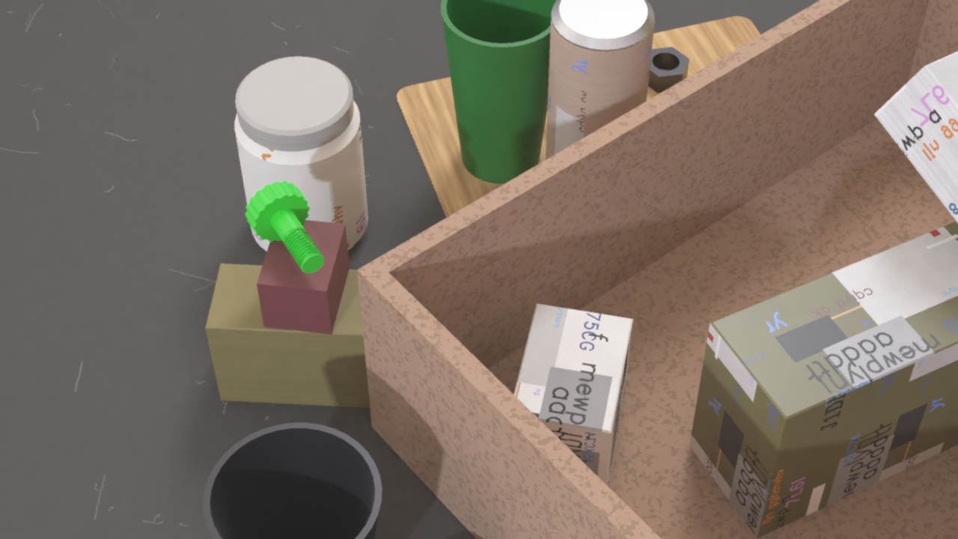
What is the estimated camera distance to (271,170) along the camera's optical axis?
31.64 inches

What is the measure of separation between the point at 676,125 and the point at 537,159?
0.137 m

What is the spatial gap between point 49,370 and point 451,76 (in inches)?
10.49

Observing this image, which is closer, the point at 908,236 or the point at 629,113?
the point at 629,113

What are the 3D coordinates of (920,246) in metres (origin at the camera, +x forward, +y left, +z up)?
(0.732, -0.208, 0.011)

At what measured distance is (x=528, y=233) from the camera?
2.472ft

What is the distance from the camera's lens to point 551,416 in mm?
711

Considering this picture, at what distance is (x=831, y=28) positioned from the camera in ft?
2.712

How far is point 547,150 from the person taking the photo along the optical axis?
863 mm

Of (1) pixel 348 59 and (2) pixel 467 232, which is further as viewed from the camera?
(1) pixel 348 59

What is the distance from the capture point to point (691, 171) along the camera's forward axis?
821 mm

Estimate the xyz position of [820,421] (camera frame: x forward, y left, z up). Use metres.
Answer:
(0.684, -0.150, -0.067)

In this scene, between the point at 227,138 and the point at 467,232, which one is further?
the point at 227,138

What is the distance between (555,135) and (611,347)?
0.153m

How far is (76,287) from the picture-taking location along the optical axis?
0.851 metres

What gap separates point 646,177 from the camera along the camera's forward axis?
79.5 cm

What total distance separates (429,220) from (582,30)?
0.158 m
